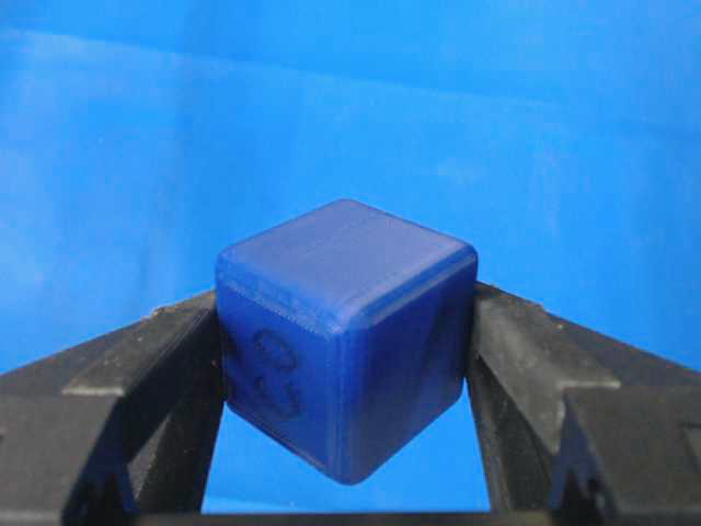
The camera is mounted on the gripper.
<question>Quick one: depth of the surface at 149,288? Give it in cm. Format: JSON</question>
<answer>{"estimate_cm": 41}</answer>
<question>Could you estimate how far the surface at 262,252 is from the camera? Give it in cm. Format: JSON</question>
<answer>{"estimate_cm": 14}</answer>
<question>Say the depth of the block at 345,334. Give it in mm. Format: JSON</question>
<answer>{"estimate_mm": 120}</answer>
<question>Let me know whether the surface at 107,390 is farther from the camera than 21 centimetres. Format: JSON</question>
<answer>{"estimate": false}</answer>
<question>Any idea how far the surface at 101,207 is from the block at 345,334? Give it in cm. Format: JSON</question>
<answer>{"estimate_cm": 35}</answer>
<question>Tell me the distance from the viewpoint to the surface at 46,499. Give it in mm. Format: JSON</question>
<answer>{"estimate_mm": 78}</answer>
